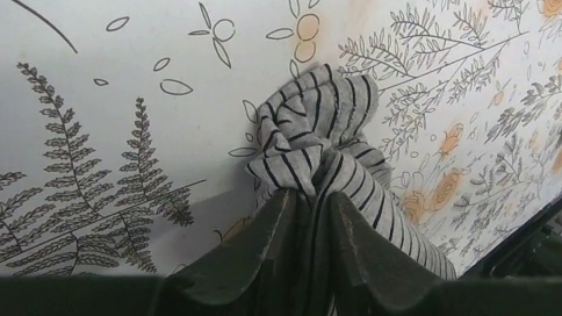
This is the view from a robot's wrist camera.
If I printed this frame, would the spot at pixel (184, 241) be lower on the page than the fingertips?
Yes.
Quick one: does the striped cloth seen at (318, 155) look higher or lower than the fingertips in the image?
Higher.
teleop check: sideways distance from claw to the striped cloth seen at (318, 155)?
Right by 0.2 centimeters.
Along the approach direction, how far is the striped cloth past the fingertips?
0.9 centimeters.
